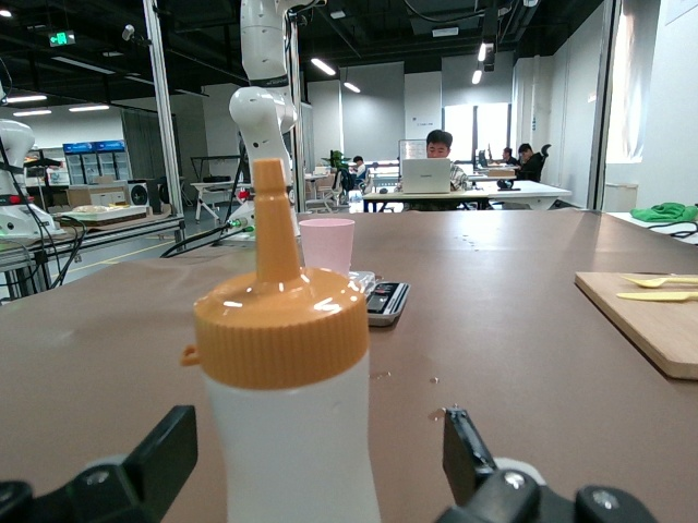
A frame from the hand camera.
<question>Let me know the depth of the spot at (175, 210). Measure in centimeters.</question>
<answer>196.9 cm</answer>
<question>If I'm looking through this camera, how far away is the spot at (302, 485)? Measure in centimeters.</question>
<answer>12.3 cm</answer>
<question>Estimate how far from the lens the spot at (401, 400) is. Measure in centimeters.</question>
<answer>35.9 cm</answer>
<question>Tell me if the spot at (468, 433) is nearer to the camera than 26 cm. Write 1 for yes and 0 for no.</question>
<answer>1</answer>
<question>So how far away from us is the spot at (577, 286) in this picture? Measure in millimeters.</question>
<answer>657 mm</answer>
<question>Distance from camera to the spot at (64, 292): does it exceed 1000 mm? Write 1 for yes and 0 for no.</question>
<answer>0</answer>
